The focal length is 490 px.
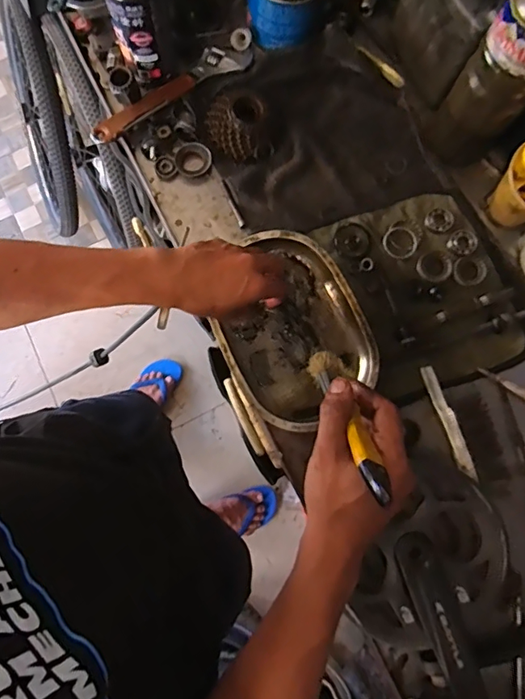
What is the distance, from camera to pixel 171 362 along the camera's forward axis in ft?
4.599

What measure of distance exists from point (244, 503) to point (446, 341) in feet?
2.991

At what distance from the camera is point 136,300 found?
43.8 centimetres

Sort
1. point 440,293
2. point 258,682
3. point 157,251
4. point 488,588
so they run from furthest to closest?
point 440,293 > point 488,588 > point 157,251 > point 258,682

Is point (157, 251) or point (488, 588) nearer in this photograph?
point (157, 251)

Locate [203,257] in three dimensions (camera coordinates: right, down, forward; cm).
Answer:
(-5.7, -8.9, 46.5)

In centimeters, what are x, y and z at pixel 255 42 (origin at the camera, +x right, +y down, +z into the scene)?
(-0.8, -40.1, 60.2)

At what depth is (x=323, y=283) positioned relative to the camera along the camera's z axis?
57.2cm

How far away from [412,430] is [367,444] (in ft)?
0.539

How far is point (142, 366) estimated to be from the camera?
142.2cm

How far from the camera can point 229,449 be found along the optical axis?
1.391 meters

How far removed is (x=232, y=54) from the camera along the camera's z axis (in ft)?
1.960

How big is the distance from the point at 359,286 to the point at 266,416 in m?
0.186

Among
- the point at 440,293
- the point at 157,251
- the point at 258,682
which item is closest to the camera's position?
the point at 258,682

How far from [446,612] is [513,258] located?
38.9 cm

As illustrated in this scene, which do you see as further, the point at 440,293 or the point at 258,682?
the point at 440,293

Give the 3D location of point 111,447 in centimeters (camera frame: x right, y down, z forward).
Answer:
(-15.1, 9.6, 49.0)

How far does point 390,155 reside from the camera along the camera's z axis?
608mm

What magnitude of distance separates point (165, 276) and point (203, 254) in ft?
0.158

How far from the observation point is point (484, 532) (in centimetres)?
53.0

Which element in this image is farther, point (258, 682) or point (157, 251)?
point (157, 251)

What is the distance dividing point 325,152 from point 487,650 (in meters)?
0.557

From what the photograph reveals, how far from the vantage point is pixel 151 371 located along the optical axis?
138.7cm
